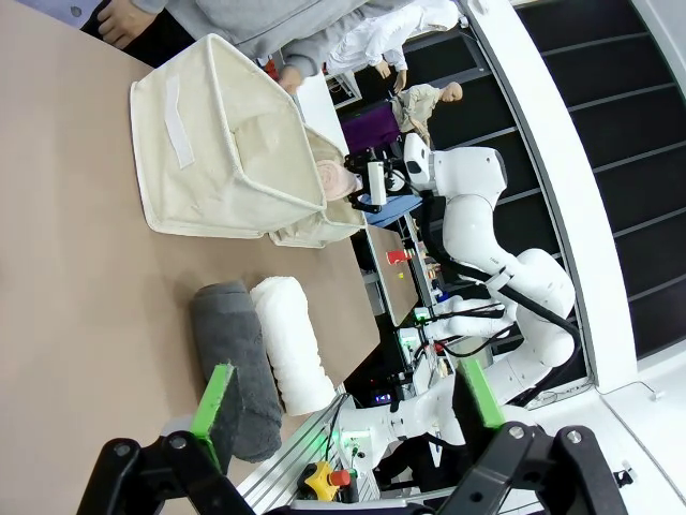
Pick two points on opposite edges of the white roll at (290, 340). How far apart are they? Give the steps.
Physical size ≈ 20.7 cm
Edges: (271, 277), (312, 411)
Size in the image = √((312 − 271)² + (411 − 277)²) = 140 px
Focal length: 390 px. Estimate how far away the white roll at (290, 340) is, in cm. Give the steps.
Depth = focal length × physical size ÷ size in the image = 390 × 20.7 ÷ 140 = 57.7 cm
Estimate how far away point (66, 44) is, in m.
0.321
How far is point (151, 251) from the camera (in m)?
0.407
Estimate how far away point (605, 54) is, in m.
3.506
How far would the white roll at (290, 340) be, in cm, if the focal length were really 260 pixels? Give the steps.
Depth = focal length × physical size ÷ size in the image = 260 × 20.7 ÷ 140 = 38.4 cm
